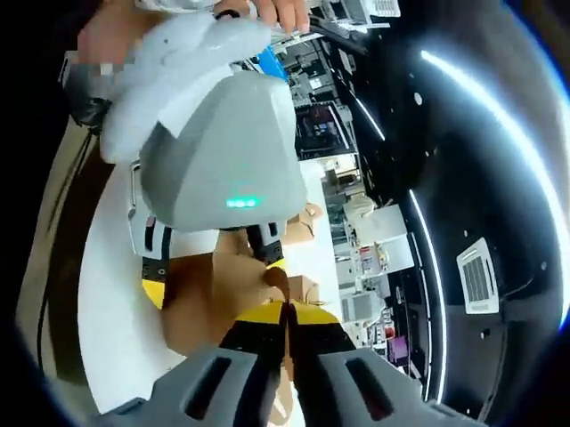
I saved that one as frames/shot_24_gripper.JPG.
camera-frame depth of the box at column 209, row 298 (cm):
12
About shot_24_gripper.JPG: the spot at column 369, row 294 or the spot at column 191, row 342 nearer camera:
spot at column 191, row 342
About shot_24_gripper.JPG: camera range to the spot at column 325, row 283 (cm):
77
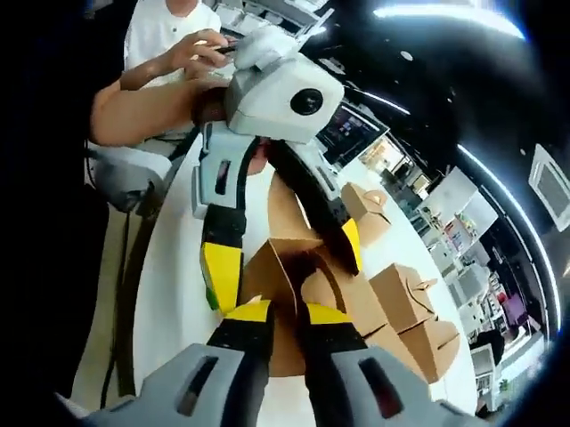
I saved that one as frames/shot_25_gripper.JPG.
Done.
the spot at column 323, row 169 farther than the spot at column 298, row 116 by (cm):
5
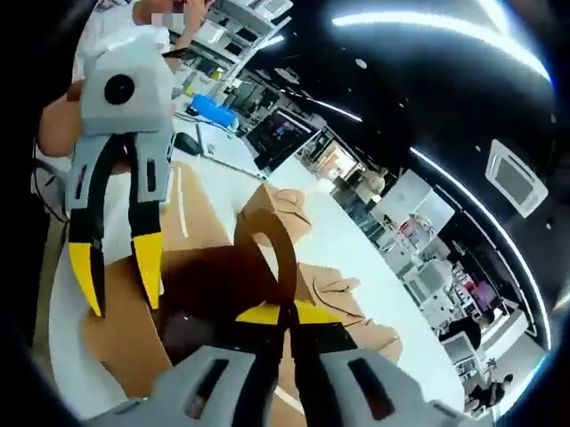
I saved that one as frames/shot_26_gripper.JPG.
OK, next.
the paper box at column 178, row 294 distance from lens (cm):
15
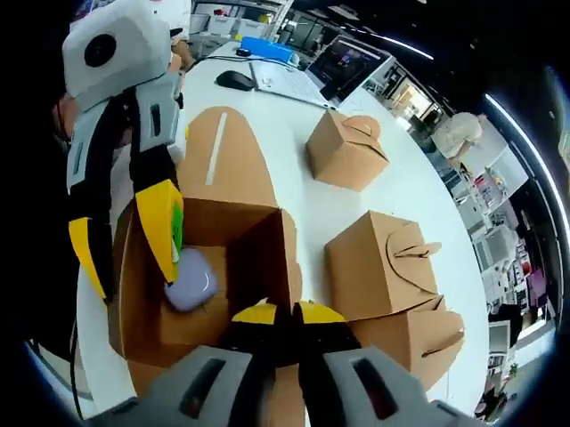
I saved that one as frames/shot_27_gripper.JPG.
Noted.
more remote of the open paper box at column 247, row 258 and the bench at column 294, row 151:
bench
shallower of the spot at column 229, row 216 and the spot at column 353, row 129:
spot at column 229, row 216
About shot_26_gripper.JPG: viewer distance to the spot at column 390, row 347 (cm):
16
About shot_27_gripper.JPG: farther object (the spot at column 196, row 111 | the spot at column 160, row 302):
spot at column 196, row 111
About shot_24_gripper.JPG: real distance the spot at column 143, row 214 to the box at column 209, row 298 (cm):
8
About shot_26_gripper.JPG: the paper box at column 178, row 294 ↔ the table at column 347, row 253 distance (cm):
58
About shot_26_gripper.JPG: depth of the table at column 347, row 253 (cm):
63
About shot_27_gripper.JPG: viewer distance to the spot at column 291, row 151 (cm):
30
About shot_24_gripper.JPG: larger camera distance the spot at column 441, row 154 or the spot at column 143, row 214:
spot at column 441, row 154
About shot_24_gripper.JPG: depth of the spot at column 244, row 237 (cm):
17
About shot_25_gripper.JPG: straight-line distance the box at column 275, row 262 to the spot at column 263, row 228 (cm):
14
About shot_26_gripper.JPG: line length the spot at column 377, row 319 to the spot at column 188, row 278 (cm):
46
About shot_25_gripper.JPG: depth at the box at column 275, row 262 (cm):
12
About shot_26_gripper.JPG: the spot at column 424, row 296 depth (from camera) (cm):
182
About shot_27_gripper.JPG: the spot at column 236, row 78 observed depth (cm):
34
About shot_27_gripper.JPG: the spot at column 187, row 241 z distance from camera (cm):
14
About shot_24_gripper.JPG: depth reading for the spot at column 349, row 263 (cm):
309
